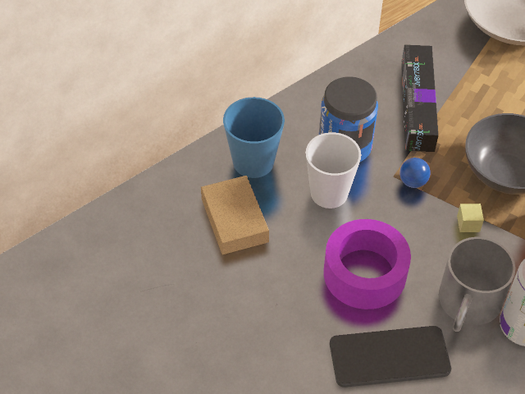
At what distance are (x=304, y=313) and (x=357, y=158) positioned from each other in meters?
0.224

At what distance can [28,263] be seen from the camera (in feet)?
4.495

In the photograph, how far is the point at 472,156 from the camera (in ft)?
4.802

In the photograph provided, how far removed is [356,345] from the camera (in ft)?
4.234

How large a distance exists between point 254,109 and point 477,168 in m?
0.322

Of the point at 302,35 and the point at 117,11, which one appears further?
the point at 302,35

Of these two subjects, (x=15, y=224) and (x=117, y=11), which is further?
(x=15, y=224)

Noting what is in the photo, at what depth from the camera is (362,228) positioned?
53.22 inches

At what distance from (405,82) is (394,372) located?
1.552ft

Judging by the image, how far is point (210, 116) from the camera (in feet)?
6.900

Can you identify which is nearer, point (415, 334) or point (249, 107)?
point (415, 334)

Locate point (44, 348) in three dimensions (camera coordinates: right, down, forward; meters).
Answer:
(-0.276, 0.192, 1.293)

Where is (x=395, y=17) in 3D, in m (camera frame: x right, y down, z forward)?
(0.364, -0.489, 2.782)

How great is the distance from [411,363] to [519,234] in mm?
264

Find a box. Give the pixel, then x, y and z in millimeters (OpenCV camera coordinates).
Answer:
(419, 98), at (232, -145, 1504)

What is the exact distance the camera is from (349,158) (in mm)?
1412

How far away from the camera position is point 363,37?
2.290 m

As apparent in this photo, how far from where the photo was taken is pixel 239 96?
212.4 cm
